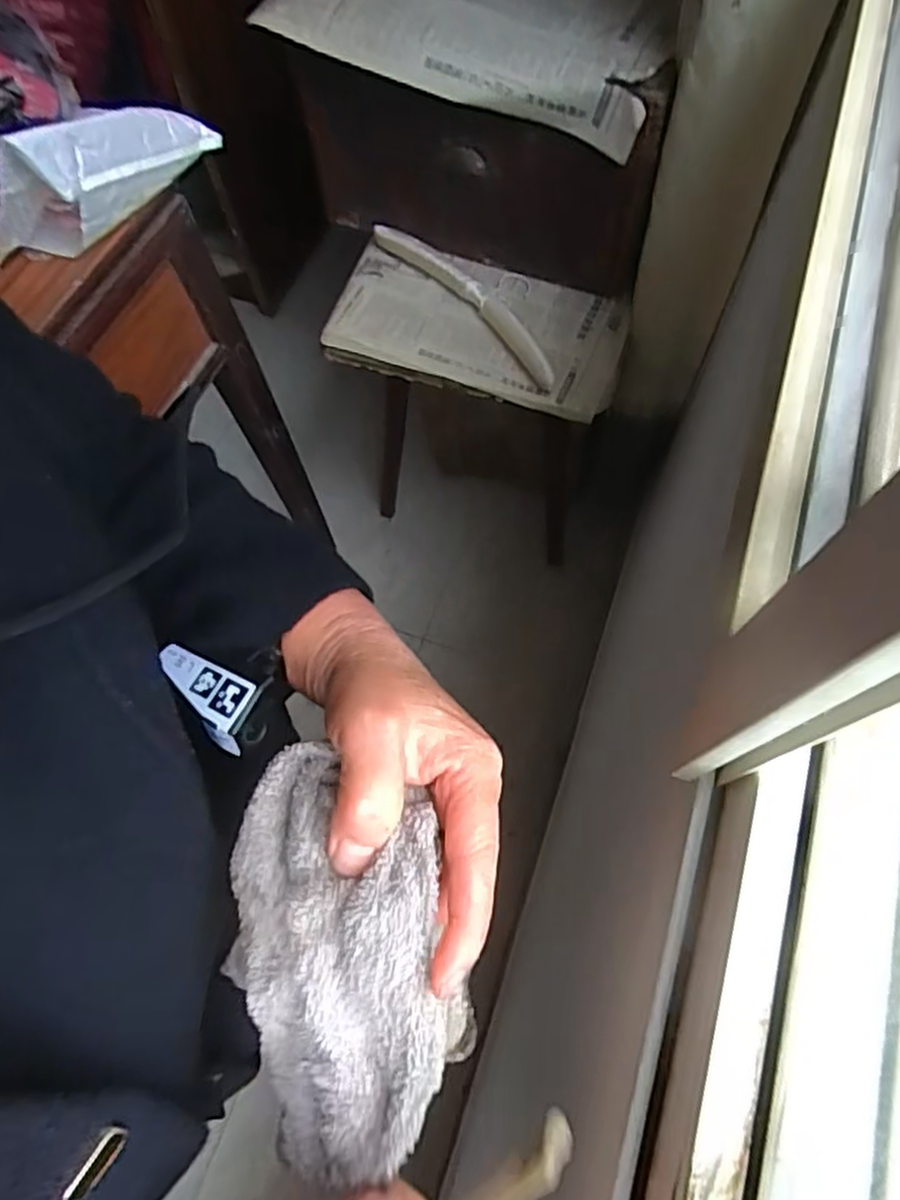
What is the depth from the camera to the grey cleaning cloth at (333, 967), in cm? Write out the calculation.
Edge pixels: (303, 742), (382, 1184)
Actual size across the view: about 16.3 cm
Apparent size = sqrt((382 - 303)^2 + (1184 - 742)^2) = 449 px
Focal length: about 700 px
Depth = focal length * actual size / apparent size = 700 * 16.3 / 449 = 25.4 cm
